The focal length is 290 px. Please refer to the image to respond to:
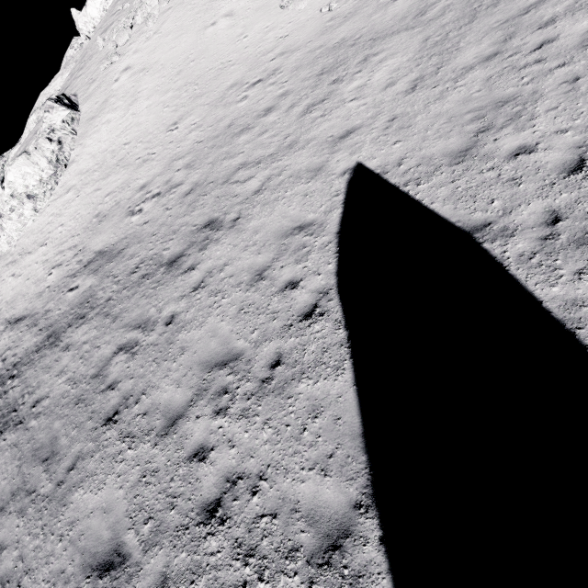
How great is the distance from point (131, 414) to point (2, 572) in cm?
401

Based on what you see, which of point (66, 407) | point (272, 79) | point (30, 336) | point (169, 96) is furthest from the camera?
point (169, 96)

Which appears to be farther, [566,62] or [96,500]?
[566,62]

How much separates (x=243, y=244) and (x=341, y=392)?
5.62 metres

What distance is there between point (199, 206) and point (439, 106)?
8.82 metres

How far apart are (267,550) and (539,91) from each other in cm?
1094

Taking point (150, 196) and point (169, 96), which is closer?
point (150, 196)

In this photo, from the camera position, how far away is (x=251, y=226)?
375 inches

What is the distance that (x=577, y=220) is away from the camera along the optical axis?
5.11 m

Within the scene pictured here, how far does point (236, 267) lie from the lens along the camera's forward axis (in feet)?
28.5

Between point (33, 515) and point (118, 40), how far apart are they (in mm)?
31093

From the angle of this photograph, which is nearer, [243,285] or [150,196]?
[243,285]

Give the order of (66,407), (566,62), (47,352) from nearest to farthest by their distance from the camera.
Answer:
1. (566,62)
2. (66,407)
3. (47,352)

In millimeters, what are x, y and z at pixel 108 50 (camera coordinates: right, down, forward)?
(-15408, -20301, 24469)

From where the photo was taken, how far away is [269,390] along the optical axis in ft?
19.7

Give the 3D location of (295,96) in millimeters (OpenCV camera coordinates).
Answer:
(60, -8576, 12734)

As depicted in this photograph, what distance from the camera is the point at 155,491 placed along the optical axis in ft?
19.2

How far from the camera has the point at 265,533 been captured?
4.58 metres

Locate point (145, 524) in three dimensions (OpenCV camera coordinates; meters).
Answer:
(-2.80, 4.34, 5.54)

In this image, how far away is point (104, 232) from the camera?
14742 mm

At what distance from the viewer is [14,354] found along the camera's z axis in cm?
1283

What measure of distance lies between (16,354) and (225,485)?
1316cm

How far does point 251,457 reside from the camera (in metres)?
5.36
